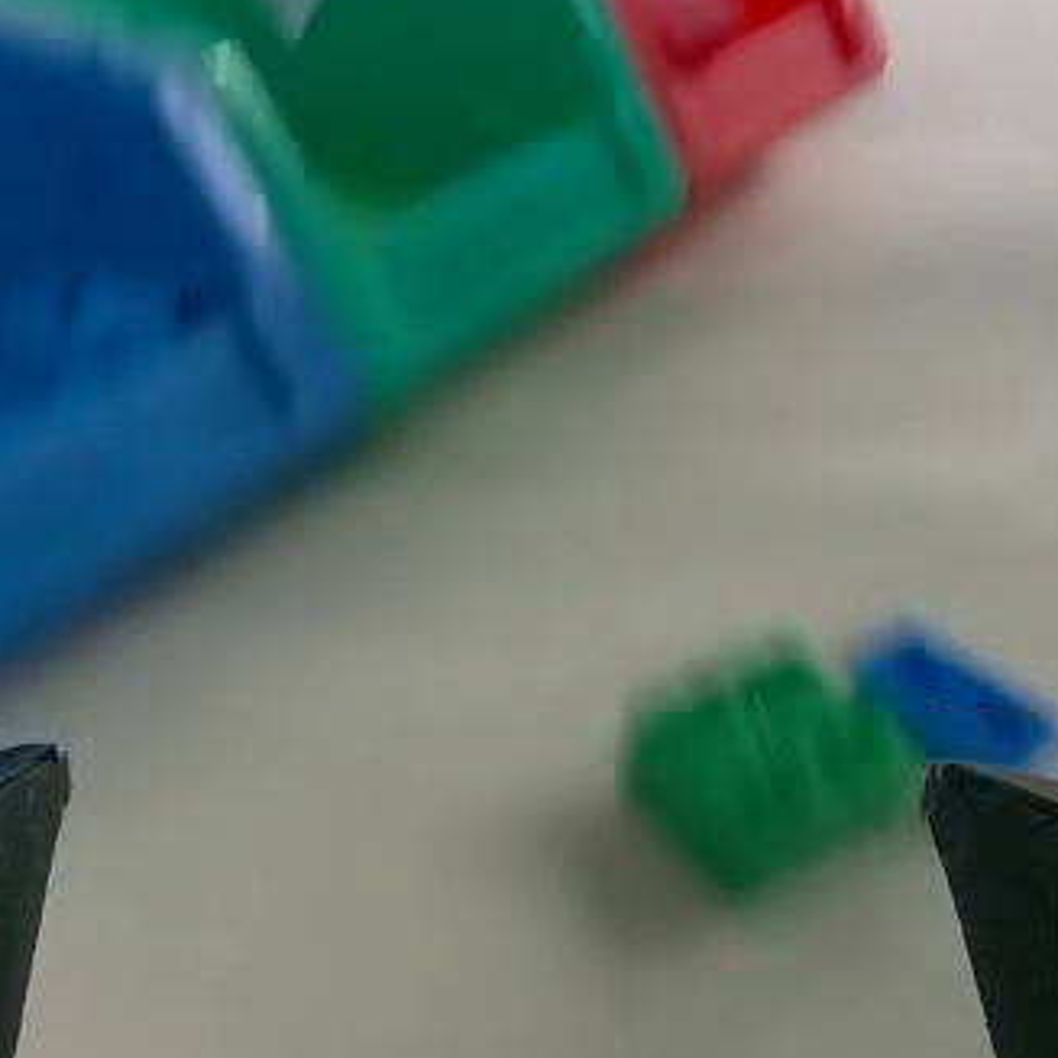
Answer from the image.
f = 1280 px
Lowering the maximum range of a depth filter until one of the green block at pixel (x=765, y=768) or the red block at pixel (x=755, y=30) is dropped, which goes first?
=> the red block
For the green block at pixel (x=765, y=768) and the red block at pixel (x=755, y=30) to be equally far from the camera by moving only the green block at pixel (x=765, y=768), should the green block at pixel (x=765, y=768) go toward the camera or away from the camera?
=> away from the camera
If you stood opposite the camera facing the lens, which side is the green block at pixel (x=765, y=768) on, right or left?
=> left
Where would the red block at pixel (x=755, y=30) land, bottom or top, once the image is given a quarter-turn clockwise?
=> bottom
